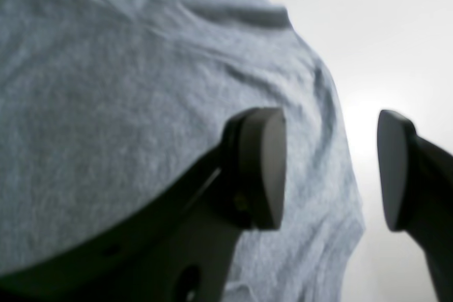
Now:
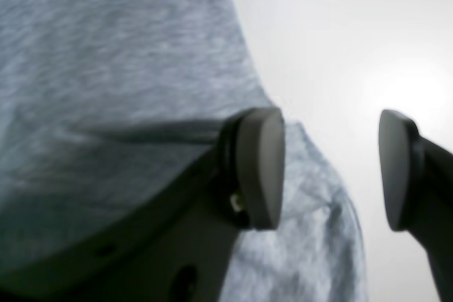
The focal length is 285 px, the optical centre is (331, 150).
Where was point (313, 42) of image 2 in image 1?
out of view
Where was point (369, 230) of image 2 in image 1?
[341, 91]
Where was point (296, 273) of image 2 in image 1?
[300, 106]
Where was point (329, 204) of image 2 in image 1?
[315, 71]
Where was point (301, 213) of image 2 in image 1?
[299, 73]
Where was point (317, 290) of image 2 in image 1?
[314, 119]
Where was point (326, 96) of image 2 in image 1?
[306, 18]
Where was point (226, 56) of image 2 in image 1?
out of view
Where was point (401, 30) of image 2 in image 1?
out of view
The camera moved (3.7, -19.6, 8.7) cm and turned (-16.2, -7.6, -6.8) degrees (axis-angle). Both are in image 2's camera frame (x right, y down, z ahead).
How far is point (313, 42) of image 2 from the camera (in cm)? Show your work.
In image 1: out of view, so can't triangulate
Depth by eye ≈ 17.0 cm
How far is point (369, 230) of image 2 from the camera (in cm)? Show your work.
In image 1: (341, 91)
Lens distortion: small
With the camera's turn undone = (341, 91) rotated by (16.2, 7.6, 6.8) degrees = (396, 2)
Disparity in y = 2 - 230 = -228 px
Pixels from centre = 2 - 150 = -148 px
Depth = (focal length * move down - pixels from centre * move ahead) / disparity = (285 * (-19.6) - (-148) * 8.7) / (-228) = (-5586 - (-1287.6)) / (-228) = -4298.4 / (-228) = 18.9 cm
